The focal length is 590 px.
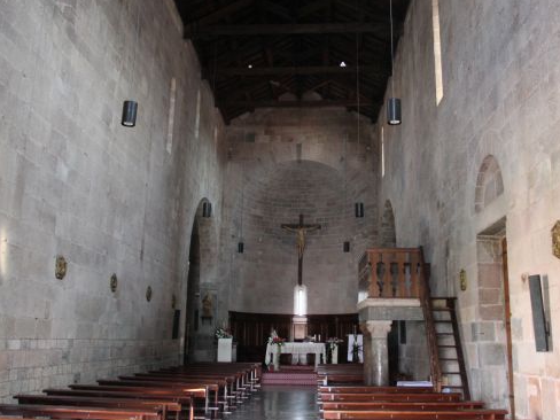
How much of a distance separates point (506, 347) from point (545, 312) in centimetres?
229

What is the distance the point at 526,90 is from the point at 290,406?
756cm

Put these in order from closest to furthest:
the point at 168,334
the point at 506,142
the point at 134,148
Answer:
the point at 506,142
the point at 134,148
the point at 168,334

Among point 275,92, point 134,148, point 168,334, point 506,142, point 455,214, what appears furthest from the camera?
point 275,92

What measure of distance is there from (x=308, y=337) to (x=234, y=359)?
2.86 metres

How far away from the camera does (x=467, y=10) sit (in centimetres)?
864

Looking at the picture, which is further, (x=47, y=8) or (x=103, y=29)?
(x=103, y=29)

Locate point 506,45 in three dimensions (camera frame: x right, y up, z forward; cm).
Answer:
(270, 196, 689)

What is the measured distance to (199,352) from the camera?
61.3 ft

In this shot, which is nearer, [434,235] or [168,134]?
[434,235]

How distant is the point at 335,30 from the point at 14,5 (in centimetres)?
920

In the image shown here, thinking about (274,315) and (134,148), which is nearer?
(134,148)

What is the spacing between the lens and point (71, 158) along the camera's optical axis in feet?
28.8

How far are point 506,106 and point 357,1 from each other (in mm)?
9312

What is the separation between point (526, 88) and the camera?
6.23 metres

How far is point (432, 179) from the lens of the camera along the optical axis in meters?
11.2

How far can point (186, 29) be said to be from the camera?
49.6 feet

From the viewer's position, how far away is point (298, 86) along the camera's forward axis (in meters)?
21.0

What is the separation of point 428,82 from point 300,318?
11.7m

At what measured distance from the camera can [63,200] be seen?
28.0 feet

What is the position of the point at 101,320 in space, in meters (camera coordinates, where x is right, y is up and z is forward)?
(-2.97, -1.85, 9.92)

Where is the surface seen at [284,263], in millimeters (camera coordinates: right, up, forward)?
(159, -2015, 22204)

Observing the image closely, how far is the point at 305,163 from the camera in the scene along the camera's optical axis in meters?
21.5
